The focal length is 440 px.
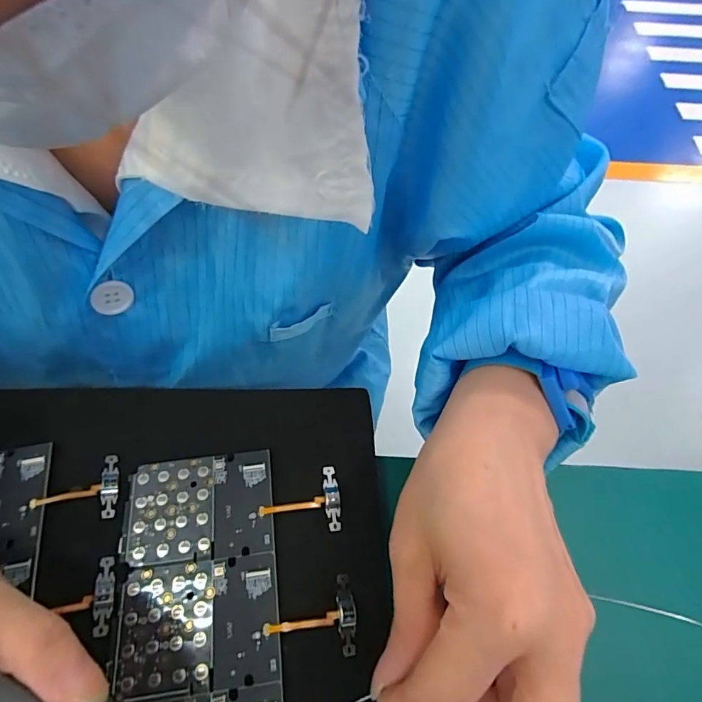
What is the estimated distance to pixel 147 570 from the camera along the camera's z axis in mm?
226

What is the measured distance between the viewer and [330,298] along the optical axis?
25.6 centimetres

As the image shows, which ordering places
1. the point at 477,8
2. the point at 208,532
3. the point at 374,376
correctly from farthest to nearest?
the point at 374,376 > the point at 208,532 > the point at 477,8

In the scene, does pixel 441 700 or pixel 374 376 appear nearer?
pixel 441 700

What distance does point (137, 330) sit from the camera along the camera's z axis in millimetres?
242

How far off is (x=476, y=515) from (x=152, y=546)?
173 millimetres

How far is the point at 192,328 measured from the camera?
9.73 inches

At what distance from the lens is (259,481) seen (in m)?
0.252

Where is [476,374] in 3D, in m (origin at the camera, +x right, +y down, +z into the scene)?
(0.058, 0.011, 0.207)

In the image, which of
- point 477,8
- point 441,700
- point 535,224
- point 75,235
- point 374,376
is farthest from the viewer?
point 374,376

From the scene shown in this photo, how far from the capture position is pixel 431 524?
16.4 cm

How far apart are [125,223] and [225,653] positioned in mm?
203

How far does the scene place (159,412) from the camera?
283 mm

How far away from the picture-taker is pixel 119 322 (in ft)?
0.771

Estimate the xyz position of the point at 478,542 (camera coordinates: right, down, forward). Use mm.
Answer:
(43, 65, 151)

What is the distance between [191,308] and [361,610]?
0.592 ft

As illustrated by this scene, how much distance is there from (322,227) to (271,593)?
18.4 centimetres

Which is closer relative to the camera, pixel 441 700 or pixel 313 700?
pixel 441 700

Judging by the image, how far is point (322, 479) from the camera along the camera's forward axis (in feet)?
0.844

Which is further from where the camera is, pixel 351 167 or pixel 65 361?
pixel 65 361

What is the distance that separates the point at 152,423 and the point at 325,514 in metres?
0.124

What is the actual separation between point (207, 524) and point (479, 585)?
155mm

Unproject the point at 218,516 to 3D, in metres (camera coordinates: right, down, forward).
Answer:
(-0.073, 0.091, 0.240)
